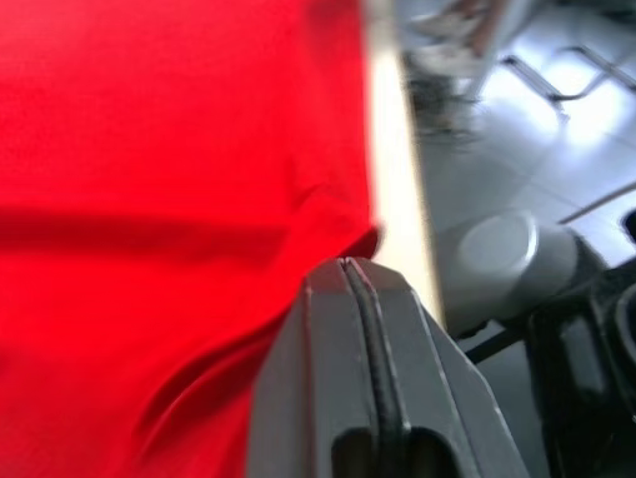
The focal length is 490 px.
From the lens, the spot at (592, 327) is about 32.1 cm away.
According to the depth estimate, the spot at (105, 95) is 23.3 cm from the camera.
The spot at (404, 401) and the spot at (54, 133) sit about 20.7 cm from each other.
